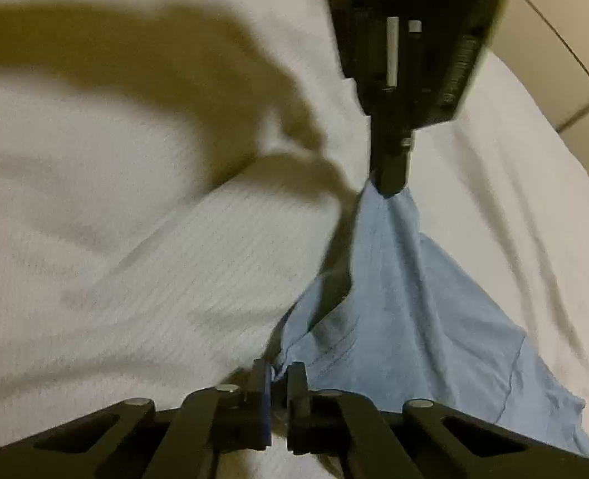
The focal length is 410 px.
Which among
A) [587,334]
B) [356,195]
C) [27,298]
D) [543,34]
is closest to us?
[27,298]

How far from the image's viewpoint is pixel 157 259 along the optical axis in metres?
0.122

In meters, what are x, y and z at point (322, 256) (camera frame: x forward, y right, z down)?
(0.164, 0.011, 0.007)

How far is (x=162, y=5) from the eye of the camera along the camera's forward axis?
18.8 cm

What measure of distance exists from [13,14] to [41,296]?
0.441 feet

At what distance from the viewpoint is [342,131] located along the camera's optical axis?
21.5cm

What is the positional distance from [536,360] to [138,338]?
9.83 inches

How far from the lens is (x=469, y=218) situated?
0.857ft

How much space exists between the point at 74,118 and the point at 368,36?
128 millimetres

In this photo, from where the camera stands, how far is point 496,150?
348mm

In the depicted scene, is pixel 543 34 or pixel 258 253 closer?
pixel 258 253

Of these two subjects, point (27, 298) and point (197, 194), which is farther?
point (197, 194)

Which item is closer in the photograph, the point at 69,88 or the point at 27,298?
the point at 27,298

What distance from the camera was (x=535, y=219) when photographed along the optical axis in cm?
33.9

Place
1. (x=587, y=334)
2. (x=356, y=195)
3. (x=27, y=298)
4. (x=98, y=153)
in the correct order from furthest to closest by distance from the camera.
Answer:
(x=587, y=334) → (x=356, y=195) → (x=98, y=153) → (x=27, y=298)

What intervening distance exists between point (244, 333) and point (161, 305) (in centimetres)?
2.8

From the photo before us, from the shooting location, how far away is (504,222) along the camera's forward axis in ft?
0.975

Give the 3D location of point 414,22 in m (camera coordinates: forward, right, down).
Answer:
(0.145, 0.047, -0.087)

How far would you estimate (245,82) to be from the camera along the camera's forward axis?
0.191 m

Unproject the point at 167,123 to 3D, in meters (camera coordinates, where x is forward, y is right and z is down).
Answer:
(0.150, -0.048, -0.045)

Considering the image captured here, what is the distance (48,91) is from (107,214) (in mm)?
57

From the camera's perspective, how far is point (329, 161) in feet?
0.645

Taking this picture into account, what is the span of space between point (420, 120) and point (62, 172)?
136 millimetres
